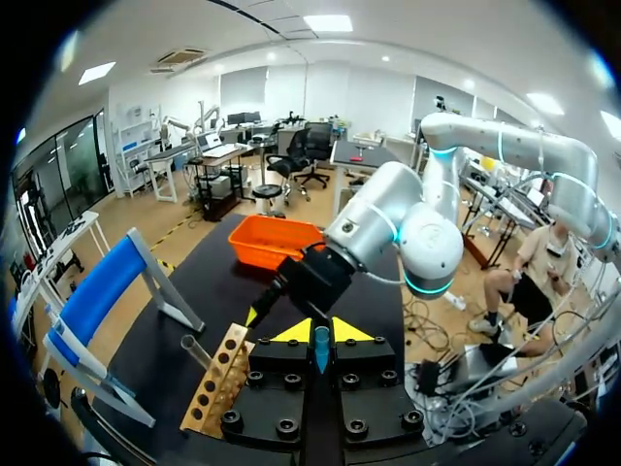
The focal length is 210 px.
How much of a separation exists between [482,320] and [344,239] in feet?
5.281

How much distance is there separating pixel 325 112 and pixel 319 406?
525.3 cm

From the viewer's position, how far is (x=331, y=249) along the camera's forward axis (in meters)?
0.306

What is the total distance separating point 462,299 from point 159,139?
5.838m

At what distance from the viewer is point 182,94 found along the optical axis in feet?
10.754

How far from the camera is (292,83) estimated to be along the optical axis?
3.953 meters

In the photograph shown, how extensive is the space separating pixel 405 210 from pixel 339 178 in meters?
1.573

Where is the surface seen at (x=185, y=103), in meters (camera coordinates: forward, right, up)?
(3.500, -3.459, 3.584)

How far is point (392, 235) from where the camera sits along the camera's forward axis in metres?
0.302

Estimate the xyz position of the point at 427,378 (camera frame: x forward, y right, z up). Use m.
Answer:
(0.841, 0.584, -0.741)

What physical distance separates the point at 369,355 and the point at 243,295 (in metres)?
0.483

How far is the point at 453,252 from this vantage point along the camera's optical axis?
0.802 feet

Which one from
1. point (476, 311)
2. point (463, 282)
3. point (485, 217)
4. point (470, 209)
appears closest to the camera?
point (476, 311)

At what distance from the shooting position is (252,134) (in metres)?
4.504

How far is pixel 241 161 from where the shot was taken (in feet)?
13.498

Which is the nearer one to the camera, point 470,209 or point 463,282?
point 463,282

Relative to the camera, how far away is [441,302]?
144.4 centimetres

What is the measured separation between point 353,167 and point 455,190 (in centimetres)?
134.6

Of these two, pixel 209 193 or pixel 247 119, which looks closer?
pixel 209 193

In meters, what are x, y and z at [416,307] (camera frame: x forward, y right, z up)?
(1.411, 0.736, -0.492)

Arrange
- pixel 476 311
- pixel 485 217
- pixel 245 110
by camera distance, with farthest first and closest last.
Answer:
pixel 245 110
pixel 485 217
pixel 476 311

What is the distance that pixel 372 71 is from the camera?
3.417 metres
